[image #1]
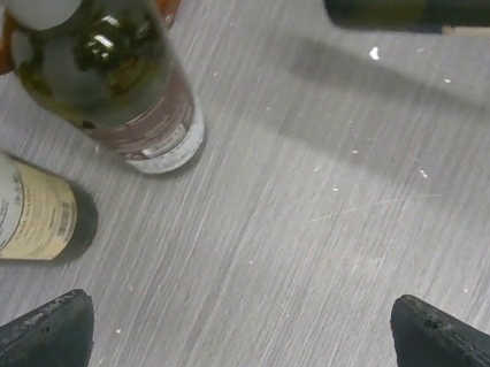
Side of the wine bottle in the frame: left.
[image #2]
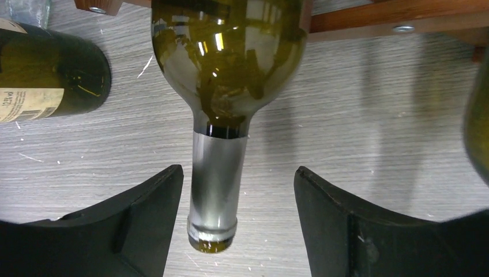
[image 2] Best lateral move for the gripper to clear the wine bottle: right.
